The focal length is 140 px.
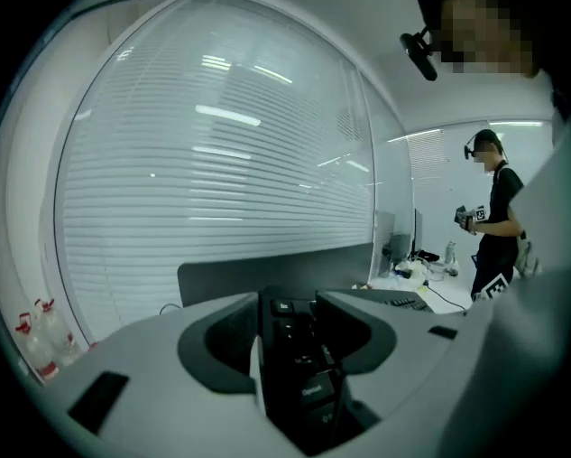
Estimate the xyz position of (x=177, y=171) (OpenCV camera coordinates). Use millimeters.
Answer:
(-235, -125, 236)

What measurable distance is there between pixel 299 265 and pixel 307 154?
358mm

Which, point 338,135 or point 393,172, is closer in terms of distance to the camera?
point 338,135

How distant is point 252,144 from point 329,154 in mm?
307

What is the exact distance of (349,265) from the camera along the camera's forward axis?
20.93 inches

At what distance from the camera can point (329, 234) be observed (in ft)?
1.61

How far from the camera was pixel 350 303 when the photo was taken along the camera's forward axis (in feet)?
0.26

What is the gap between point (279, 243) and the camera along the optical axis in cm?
38.1

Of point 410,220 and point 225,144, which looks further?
point 410,220

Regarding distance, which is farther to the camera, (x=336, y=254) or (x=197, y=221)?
(x=336, y=254)

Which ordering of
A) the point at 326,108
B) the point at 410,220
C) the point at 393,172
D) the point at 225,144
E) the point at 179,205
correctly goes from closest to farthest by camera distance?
1. the point at 179,205
2. the point at 225,144
3. the point at 326,108
4. the point at 393,172
5. the point at 410,220

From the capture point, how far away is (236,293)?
299 millimetres

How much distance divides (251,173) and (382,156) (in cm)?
90.0

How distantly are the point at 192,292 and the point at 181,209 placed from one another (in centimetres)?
18.2

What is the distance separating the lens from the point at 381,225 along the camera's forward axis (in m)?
0.74

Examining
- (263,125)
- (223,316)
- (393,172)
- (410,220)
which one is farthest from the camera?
(410,220)

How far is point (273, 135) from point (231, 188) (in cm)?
20.3

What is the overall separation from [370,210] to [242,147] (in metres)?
0.68

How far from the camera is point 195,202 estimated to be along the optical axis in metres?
0.26

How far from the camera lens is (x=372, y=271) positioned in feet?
2.37

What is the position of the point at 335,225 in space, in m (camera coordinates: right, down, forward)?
(0.191, -0.014, 0.505)

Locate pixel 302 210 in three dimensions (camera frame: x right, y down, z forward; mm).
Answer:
(54, -57, 419)

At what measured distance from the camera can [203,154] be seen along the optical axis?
0.856ft
